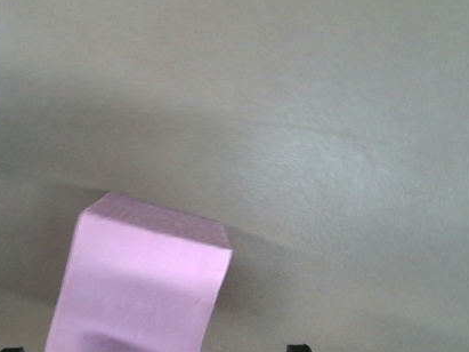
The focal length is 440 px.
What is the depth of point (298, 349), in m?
0.142
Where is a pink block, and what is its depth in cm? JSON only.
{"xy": [146, 263], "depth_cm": 16.8}
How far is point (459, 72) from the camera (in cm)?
21.6
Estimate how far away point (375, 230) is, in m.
0.225
